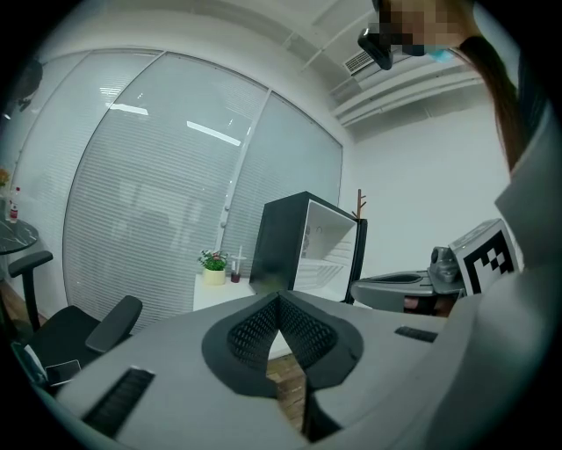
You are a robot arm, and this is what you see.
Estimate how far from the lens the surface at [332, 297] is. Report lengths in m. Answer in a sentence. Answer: The camera sees the surface at [332, 297] at a depth of 0.598 meters.
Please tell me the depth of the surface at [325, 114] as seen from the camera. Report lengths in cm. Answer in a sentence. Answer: Relative to the camera, the surface at [325, 114] sits at a depth of 128.7 centimeters.
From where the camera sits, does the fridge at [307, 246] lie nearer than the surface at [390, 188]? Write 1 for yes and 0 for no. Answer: 1
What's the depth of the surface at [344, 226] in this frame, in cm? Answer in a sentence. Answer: The surface at [344, 226] has a depth from the camera of 70.3 centimeters.
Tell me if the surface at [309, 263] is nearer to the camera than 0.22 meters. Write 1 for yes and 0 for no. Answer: 0
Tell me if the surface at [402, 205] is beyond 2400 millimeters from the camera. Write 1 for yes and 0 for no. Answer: 0
